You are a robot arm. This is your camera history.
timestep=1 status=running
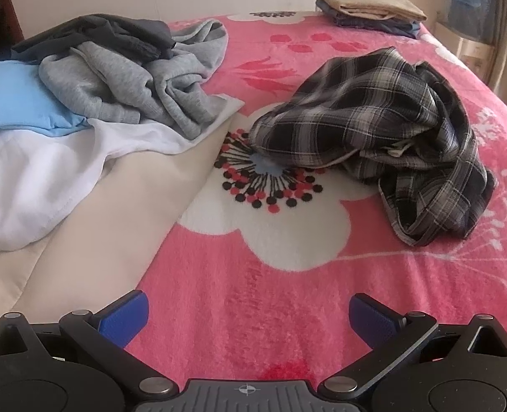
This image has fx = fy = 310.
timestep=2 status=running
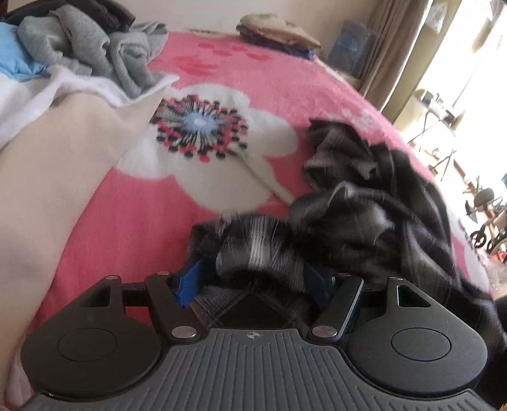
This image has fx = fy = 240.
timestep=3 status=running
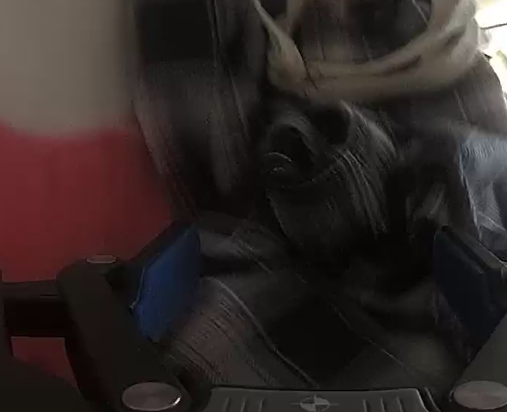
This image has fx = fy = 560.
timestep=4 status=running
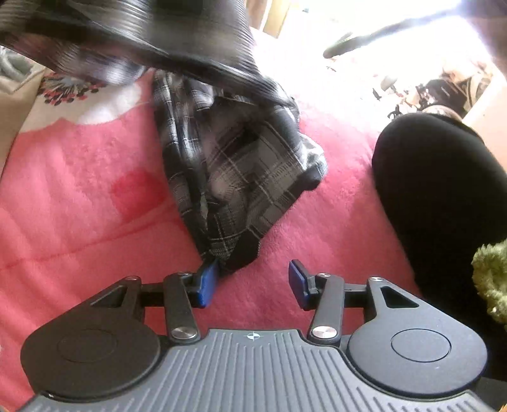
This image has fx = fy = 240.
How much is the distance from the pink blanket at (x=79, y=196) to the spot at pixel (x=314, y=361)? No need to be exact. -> Approx. 0.17 meters
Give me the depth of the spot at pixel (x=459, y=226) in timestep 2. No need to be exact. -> Approx. 0.32 meters
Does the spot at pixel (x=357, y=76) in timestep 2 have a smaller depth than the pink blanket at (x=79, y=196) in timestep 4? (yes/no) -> No
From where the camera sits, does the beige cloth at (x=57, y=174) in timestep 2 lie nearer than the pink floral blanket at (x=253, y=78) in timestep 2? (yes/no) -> Yes
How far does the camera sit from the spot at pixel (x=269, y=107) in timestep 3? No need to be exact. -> Approx. 0.18 meters
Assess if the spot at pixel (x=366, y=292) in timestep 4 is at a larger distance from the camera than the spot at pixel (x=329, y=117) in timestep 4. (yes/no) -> No
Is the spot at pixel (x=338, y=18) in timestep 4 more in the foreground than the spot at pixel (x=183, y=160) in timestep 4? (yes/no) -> No
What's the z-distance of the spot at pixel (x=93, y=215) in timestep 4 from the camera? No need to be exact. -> Approx. 0.14 meters
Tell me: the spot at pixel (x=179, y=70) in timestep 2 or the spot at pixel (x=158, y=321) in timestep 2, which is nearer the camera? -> The spot at pixel (x=158, y=321) in timestep 2
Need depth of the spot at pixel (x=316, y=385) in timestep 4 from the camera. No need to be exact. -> Approx. 0.04 meters
